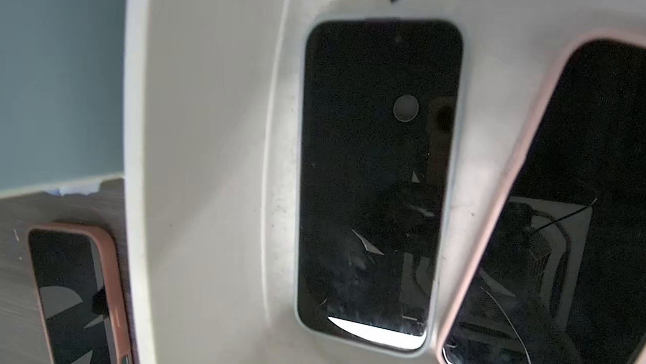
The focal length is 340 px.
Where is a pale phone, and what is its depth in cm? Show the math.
Pixel: (377, 179)
Edges: (355, 342), (387, 18)
Size in pixels = sqrt((387 - 355)**2 + (342 - 18)**2) = 326 px
Real size ~ 15.0 cm
Depth = focal length * real size / size in pixels = 340 * 15.0 / 326 = 15.6 cm
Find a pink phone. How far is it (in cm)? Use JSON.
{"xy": [616, 221], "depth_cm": 13.7}
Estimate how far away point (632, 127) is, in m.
0.128
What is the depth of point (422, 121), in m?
0.152
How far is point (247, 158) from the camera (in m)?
0.164
